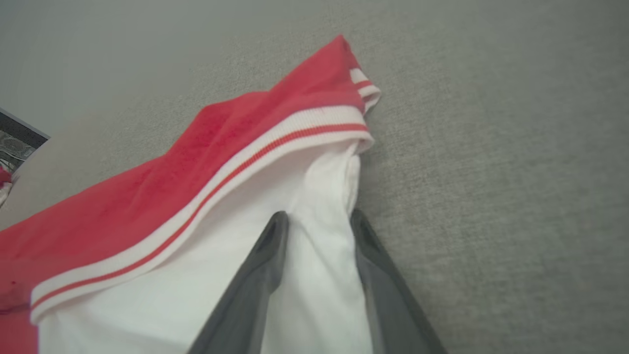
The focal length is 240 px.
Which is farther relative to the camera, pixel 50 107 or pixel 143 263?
pixel 50 107

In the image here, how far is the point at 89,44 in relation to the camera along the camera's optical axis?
557mm

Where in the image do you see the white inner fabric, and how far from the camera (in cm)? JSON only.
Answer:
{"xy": [319, 256], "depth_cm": 9.2}

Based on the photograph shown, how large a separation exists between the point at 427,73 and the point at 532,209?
0.251 feet

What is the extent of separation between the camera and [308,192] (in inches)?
4.10

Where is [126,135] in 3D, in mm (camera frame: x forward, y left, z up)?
(219, 174, 56)

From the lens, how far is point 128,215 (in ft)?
0.485

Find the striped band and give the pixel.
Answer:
(199, 199)

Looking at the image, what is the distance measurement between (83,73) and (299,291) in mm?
880

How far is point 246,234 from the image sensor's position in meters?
0.112

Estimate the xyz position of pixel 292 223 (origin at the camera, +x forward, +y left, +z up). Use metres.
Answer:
(0.105, 0.010, -0.012)

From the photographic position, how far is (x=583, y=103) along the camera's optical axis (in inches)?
3.23

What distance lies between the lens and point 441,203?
85 millimetres

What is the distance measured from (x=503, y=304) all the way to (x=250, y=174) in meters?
0.094

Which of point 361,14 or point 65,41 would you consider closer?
point 361,14

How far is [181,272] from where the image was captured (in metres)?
0.116

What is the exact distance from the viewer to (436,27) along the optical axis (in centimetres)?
12.8

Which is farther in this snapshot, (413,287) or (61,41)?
(61,41)

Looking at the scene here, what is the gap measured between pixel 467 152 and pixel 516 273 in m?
0.045
